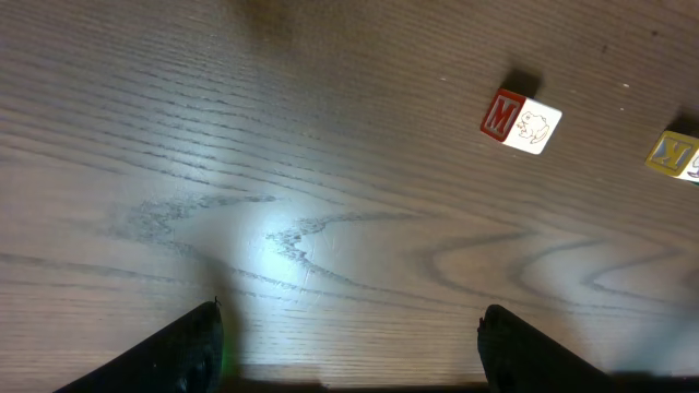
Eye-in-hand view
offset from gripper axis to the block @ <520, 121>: 0.102 m right, then 0.019 m up
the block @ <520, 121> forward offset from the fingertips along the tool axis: 0.141 m
